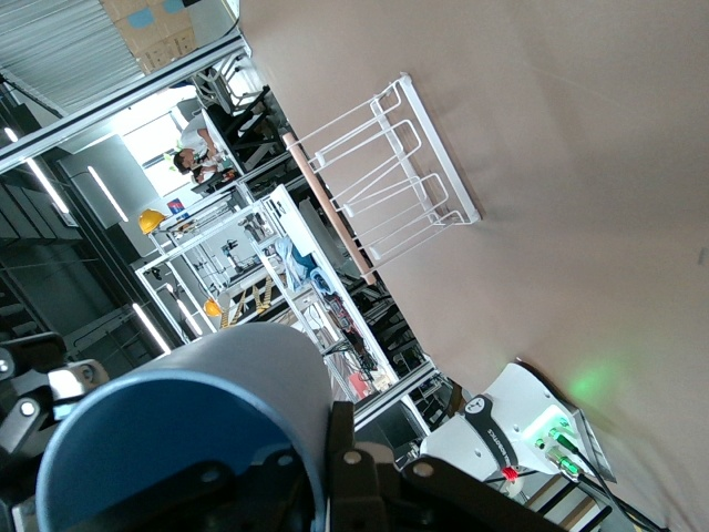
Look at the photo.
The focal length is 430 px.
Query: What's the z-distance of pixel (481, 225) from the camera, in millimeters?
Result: 648
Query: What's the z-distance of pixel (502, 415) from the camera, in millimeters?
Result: 738
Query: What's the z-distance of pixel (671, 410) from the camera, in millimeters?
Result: 492
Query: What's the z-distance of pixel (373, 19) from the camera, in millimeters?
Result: 589
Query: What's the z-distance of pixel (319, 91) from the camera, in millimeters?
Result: 949
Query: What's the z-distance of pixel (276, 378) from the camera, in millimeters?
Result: 132
